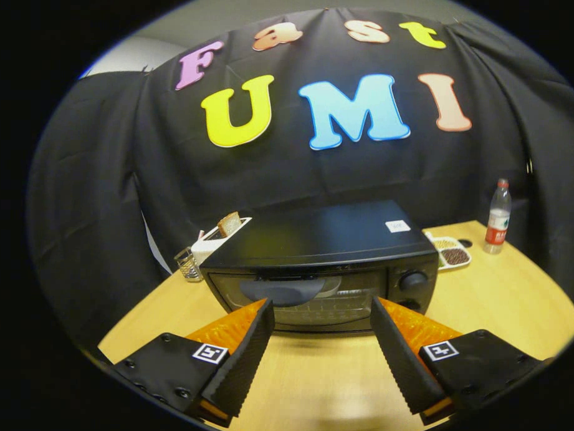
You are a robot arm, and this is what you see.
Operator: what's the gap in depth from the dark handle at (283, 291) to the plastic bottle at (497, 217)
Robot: 0.076 meters
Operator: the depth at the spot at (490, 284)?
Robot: 0.233 meters
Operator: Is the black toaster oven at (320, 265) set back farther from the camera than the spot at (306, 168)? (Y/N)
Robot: N
